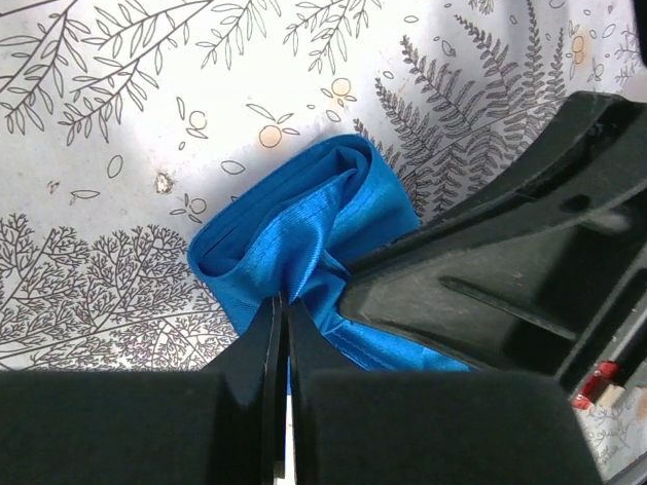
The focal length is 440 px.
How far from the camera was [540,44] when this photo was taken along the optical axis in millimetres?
214

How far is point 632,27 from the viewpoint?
24.5 cm

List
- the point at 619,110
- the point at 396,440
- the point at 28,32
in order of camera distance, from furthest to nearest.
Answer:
the point at 619,110 → the point at 28,32 → the point at 396,440

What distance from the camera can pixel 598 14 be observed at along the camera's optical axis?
0.750 feet

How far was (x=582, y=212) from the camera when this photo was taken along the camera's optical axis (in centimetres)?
13.5

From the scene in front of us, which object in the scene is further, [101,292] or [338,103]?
[338,103]

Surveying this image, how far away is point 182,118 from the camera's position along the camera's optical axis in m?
0.139

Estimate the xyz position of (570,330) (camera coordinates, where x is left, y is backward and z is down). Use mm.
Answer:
(-79, -148, 28)

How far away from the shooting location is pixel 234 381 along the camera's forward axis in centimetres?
7.6

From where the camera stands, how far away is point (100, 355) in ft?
0.475

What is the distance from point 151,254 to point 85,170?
34 millimetres

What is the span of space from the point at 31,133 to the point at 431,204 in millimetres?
158

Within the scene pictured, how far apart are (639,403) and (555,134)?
0.333 meters

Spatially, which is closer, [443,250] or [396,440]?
[396,440]

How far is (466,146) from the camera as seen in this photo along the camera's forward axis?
0.677 ft

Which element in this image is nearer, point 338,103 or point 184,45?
point 184,45

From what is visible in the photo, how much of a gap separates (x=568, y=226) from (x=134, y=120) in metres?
0.141

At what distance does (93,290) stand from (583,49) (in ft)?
0.825

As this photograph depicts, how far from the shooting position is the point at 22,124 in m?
0.117

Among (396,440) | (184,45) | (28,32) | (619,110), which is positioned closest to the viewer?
(396,440)

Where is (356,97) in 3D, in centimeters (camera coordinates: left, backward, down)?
(-1.2, -17.0, -5.6)

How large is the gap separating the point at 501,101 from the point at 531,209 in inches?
3.41

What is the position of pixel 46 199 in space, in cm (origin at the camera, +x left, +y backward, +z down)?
(8.2, -12.5, -1.3)
